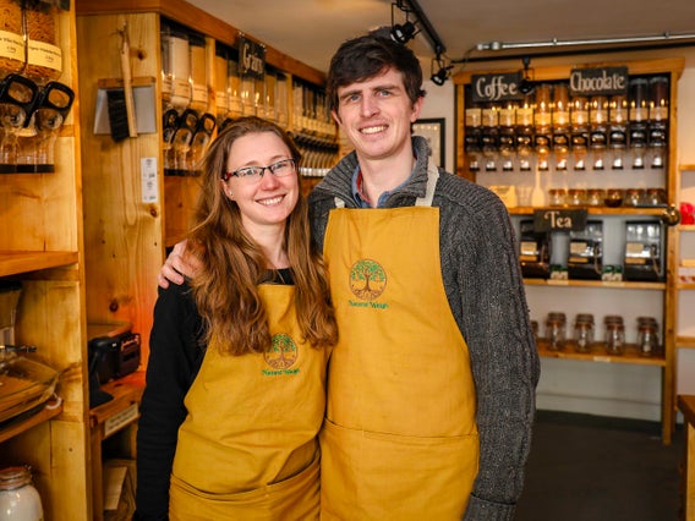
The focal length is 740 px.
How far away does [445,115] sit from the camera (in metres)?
5.45

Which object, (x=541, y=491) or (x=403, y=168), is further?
(x=541, y=491)

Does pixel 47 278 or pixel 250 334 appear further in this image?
pixel 47 278

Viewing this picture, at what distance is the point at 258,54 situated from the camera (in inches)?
149

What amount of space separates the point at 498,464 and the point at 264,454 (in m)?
0.52

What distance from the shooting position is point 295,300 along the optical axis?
1729 mm

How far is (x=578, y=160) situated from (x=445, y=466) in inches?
151

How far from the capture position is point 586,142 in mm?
4874

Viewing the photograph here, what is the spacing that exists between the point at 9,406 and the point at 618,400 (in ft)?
14.6

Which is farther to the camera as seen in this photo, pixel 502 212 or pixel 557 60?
pixel 557 60

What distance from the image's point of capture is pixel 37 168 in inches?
83.2

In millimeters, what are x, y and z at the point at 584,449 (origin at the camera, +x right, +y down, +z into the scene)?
(1462, 1168, 4637)

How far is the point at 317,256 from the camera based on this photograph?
1.83 metres

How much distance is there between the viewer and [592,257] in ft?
16.3

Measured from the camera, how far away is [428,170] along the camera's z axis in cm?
178

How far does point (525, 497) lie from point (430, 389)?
2448 millimetres

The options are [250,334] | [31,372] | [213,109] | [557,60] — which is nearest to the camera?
[250,334]

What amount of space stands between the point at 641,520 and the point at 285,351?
2.69 m

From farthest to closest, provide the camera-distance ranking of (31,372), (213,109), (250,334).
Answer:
1. (213,109)
2. (31,372)
3. (250,334)

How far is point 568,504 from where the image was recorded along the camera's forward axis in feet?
12.4

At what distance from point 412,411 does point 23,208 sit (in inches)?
53.9

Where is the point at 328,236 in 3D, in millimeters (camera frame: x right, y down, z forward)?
(-48, -60, 1859)

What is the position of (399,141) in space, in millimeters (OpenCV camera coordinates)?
(123, -282, 1759)
